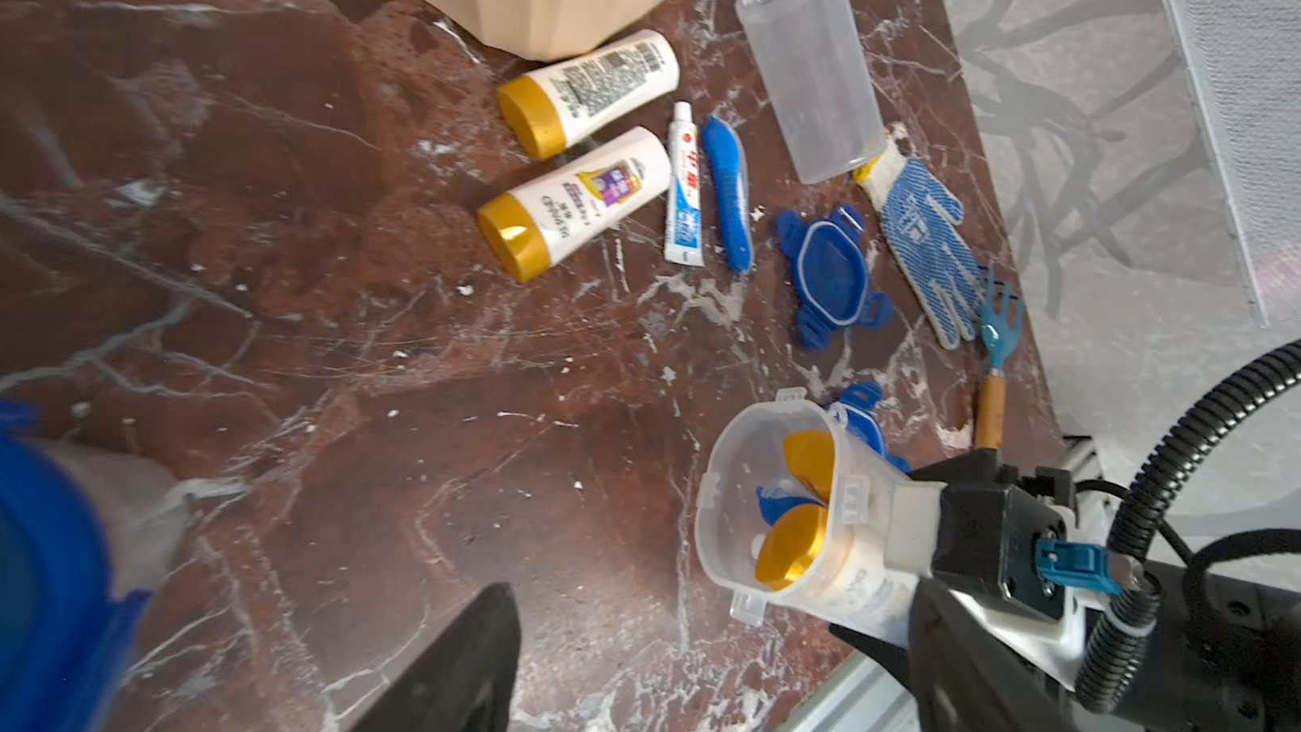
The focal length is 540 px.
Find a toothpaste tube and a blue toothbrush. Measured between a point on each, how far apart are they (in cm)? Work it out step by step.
Toothpaste tube: at (680, 252), depth: about 35.6 cm
Blue toothbrush: at (723, 148), depth: about 38.5 cm
Offset in the image plane: about 7.8 cm
Depth offset = 38.5 - 35.6 = 2.9 cm
Total distance = sqrt(offset in the image plane^2 + depth offset^2) = sqrt(7.8^2 + 2.9^2) = 8.3 cm
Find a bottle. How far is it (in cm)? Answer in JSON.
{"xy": [563, 208], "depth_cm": 29.2}
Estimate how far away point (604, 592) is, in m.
0.29
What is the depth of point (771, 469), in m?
0.24
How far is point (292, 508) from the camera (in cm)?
22.4
